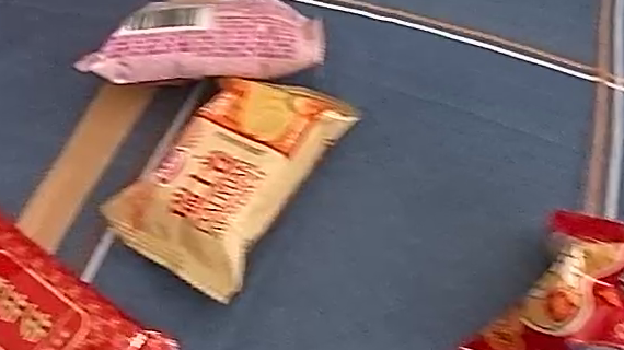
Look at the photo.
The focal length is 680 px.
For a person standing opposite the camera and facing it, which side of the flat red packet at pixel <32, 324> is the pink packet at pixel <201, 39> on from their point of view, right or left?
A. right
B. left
B.

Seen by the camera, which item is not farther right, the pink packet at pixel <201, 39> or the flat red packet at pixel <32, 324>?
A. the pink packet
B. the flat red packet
B.

